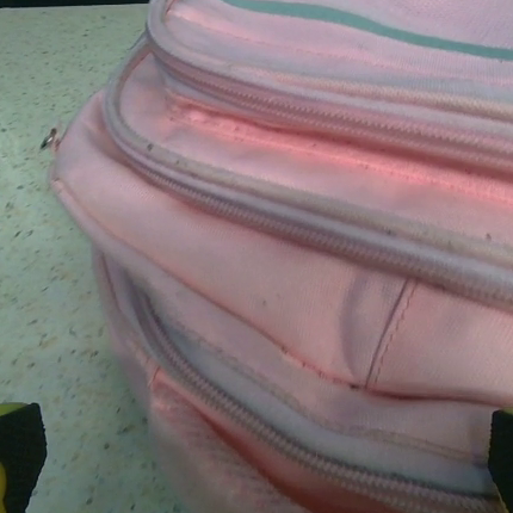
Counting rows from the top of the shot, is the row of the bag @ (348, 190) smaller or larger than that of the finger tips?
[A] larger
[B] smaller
[B] smaller
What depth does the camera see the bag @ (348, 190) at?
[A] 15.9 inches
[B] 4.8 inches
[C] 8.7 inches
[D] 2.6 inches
[B] 4.8 inches
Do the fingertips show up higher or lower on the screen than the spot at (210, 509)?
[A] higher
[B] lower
[A] higher
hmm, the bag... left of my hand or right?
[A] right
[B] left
[A] right
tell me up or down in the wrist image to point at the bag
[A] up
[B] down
[A] up
